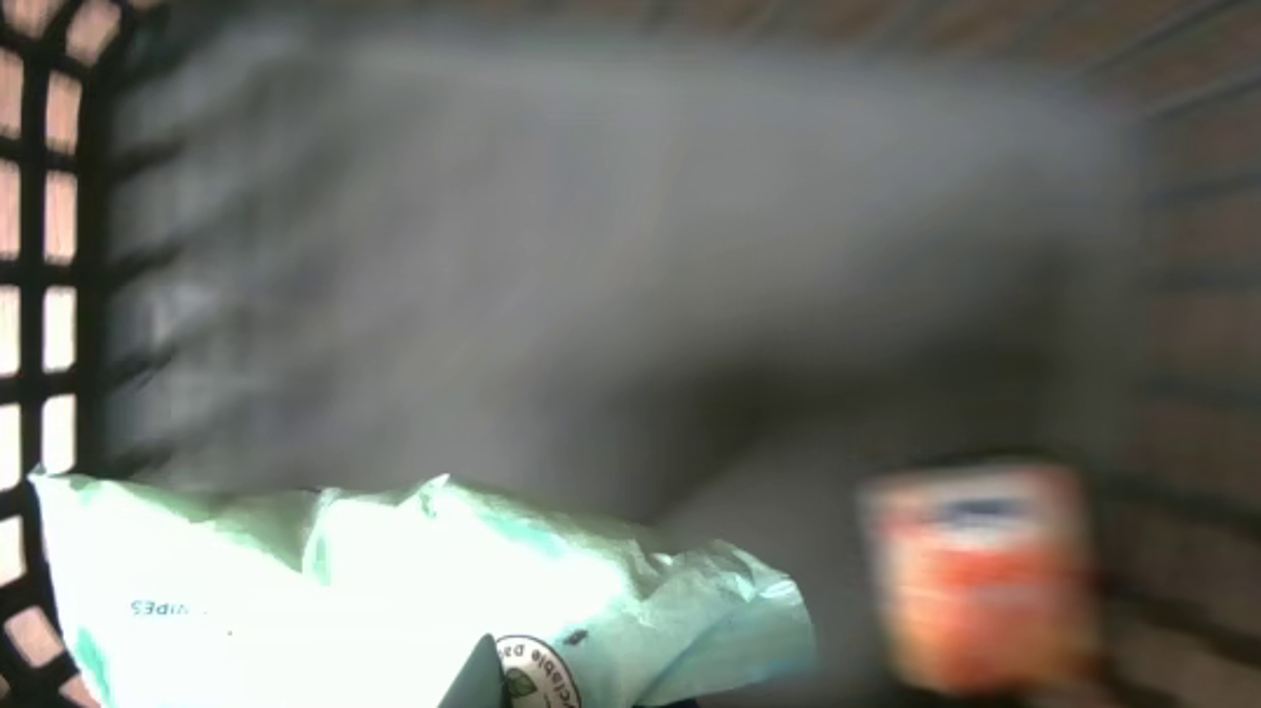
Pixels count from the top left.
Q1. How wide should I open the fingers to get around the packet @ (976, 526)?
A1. About 7.0 cm

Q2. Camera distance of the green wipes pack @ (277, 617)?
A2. About 9.8 cm

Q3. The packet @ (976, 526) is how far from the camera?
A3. About 25.7 cm

